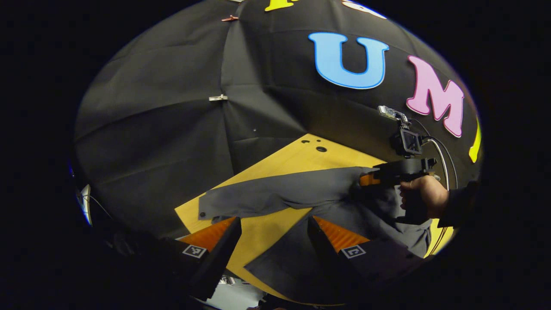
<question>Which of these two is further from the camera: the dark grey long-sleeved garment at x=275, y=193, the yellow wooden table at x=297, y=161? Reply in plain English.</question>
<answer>The yellow wooden table, it's more distant.</answer>
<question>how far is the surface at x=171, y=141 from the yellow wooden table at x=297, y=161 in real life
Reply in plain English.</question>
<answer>61.2 centimeters</answer>
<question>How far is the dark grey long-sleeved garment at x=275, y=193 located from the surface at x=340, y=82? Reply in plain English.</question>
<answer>53.6 centimeters</answer>
